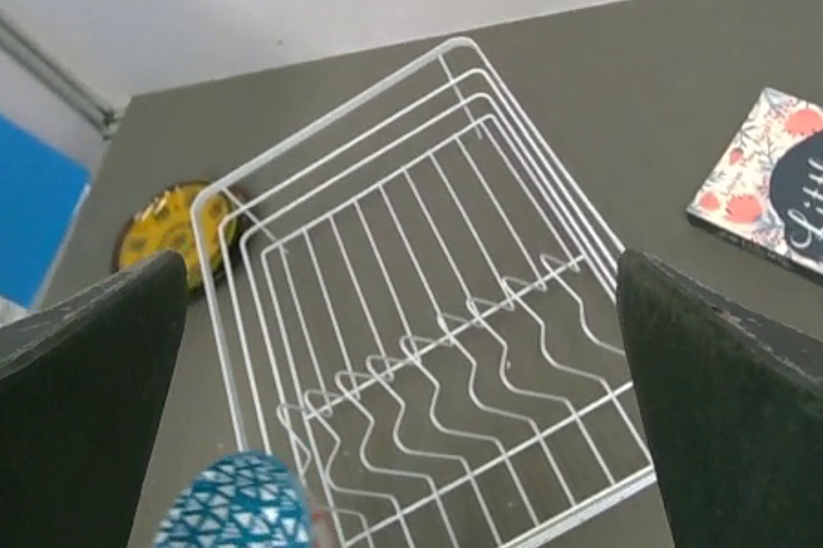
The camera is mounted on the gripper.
Query: The patterned bowl seen at (242, 536) is on the left or the right of the end effector?
Result: My answer: left.
Query: Range to the patterned bowl seen at (242, 536)?
Result: Roughly 34.4 cm.
